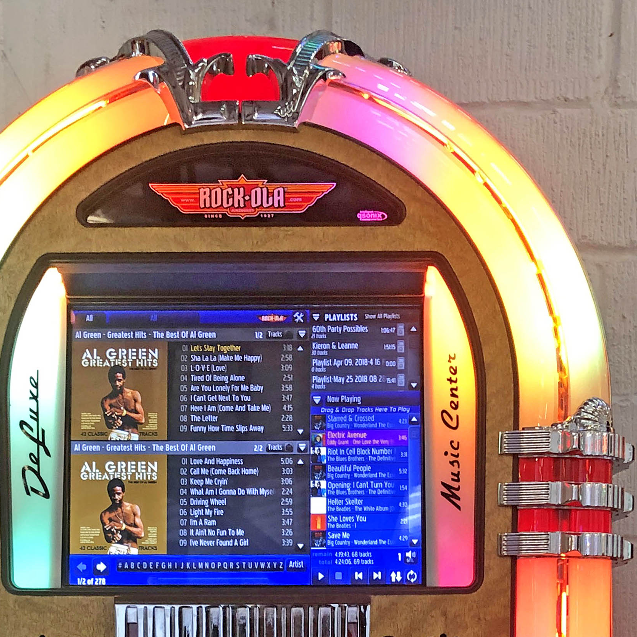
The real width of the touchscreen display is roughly thirty-seven centimetres.
